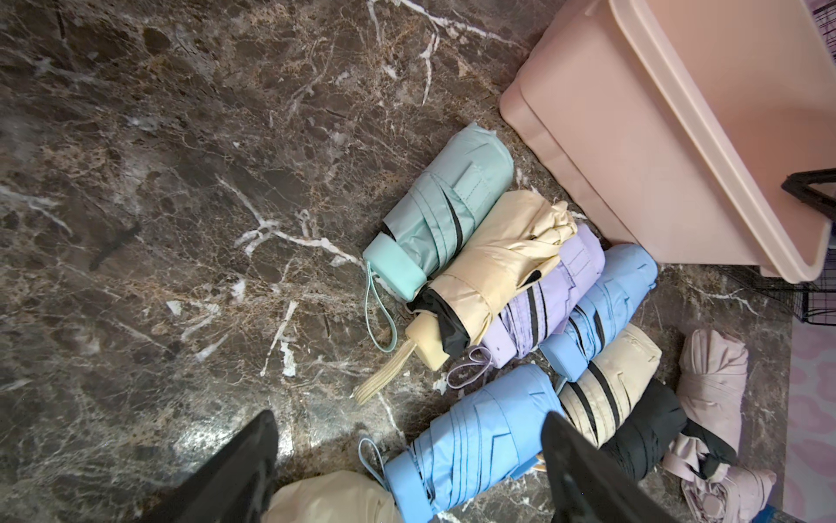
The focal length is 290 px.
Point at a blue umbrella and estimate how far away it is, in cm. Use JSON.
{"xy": [605, 309], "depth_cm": 29.8}
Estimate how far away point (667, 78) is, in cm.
19.2
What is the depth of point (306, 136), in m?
0.24
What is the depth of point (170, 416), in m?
0.20
